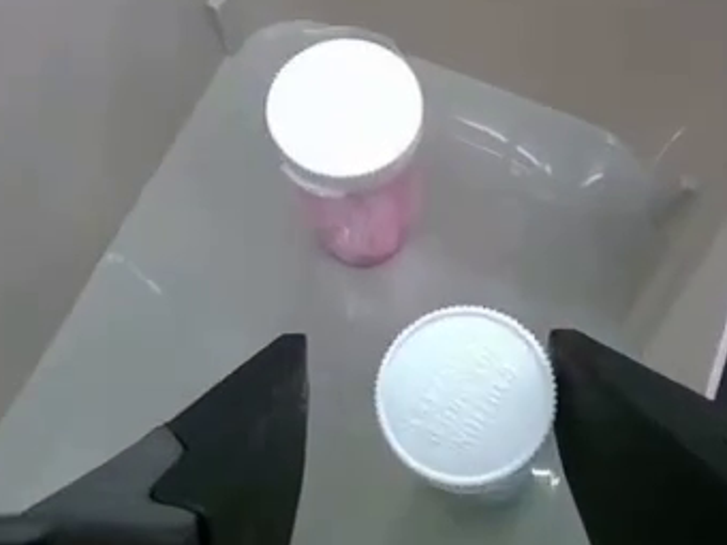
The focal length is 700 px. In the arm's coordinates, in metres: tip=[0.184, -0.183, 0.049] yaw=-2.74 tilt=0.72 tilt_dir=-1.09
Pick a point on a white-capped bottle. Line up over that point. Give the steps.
White-capped bottle: at (460, 400)
Where the gripper would land: (444, 367)
Offset right in the image ≈ 0.002 m
Offset up in the image ≈ -0.006 m
Image right, in the arm's axes = (cos(yaw), sin(yaw)) = (cos(-2.74), sin(-2.74)) = (-0.920, -0.391)
Image up, in the arm's axes = (-sin(yaw), cos(yaw)) = (0.391, -0.920)
Move = offset right · image right + offset up · image up = 0.002 · (-0.920, -0.391) + (-0.006) · (0.391, -0.920) = (-0.004, 0.005) m
Target = tip + move = (0.184, -0.183) + (-0.004, 0.005) = (0.180, -0.178) m
Length of the move = √((-0.004)² + 0.005²) = 0.006 m
Lined up already (within 0.02 m)? 0.006 < 0.02, so yes
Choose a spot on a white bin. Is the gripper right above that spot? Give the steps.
White bin: at (82, 191)
Where the gripper would land: (444, 367)
Offset right in the image ≈ -0.078 m
Offset up in the image ≈ 0.046 m
Image right, in the arm's axes = (cos(yaw), sin(yaw)) = (cos(-2.74), sin(-2.74)) = (-0.920, -0.391)
Image up, in the arm's axes = (-sin(yaw), cos(yaw)) = (0.391, -0.920)
Move = offset right · image right + offset up · image up = -0.078 · (-0.920, -0.391) + 0.046 · (0.391, -0.920) = (0.090, -0.012) m
Target = tip + move = (0.184, -0.183) + (0.090, -0.012) = (0.274, -0.195) m
Length of the move = √(0.090² + (-0.012)²) = 0.091 m
Lined up (within 0.02 m)? 0.091 ≥ 0.02, so no
